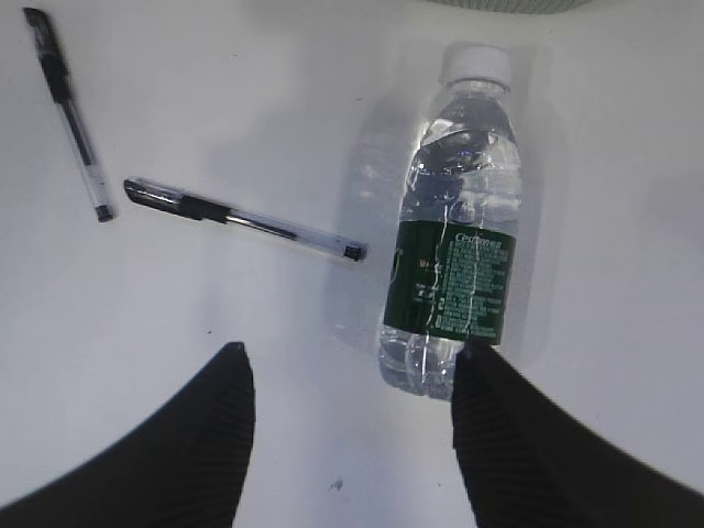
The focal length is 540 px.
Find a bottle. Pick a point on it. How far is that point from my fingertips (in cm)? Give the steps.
Where the fingertips would meet: at (348, 356), depth ≈ 12.1 cm
Bottle: at (455, 241), depth ≈ 25.4 cm
Forward = object depth − fingertip depth = 25.4 − 12.1 = 13.3 cm
Right of the fingertips ≈ 4.9 cm
Down from the fingertips ≈ -2.6 cm
Total distance = √(forward² + right² + down²) = √(13.3² + 4.9² + (-2.6)²) = 14.4 cm
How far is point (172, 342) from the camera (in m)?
0.328
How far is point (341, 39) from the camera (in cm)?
33.1
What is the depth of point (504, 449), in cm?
8.6
